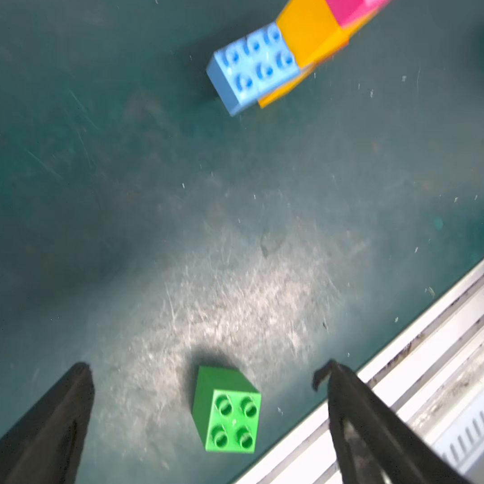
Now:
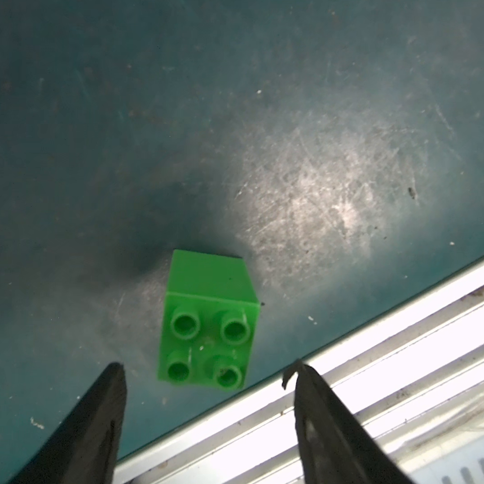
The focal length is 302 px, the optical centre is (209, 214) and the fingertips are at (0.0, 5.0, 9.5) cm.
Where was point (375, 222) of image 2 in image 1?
[308, 343]
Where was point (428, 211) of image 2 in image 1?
[333, 336]
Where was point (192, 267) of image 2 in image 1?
[217, 374]
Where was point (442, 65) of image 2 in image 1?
[329, 261]
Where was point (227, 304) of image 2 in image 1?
[244, 394]
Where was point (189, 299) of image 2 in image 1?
[224, 392]
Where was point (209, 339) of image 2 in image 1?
[238, 415]
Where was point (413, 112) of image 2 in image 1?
[320, 282]
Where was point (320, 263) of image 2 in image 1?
[282, 371]
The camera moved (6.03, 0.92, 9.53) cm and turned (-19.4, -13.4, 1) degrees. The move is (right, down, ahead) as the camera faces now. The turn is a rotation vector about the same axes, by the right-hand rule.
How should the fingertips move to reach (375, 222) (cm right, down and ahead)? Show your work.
In image 1: (308, 343)
Lens distortion: small, but non-square pixels can throw off triangulation
Estimated depth: about 13.1 cm
Right of the camera = (x - centre x) * depth / focal length = (375 - 209) * 13.1 / 302 = 7.2 cm
Down from the camera = (y - centre y) * depth / focal length = (222 - 214) * 13.1 / 302 = 0.3 cm
Offset = (right, down, depth) - fingertips = (7.2, 0.3, 13.1) - (0.0, 5.0, 9.5) = (7.2, -4.7, 3.6) cm
Is that point where the fingertips would close? no
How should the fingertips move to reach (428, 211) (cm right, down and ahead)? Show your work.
In image 1: (333, 336)
Lens distortion: small, but non-square pixels can throw off triangulation
Estimated depth: about 13.0 cm
Right of the camera = (x - centre x) * depth / focal length = (428 - 209) * 13.0 / 302 = 9.4 cm
Down from the camera = (y - centre y) * depth / focal length = (211 - 214) * 13.0 / 302 = -0.1 cm
Offset = (right, down, depth) - fingertips = (9.4, -0.1, 13.0) - (0.0, 5.0, 9.5) = (9.4, -5.1, 3.5) cm
Is that point where the fingertips would close? no
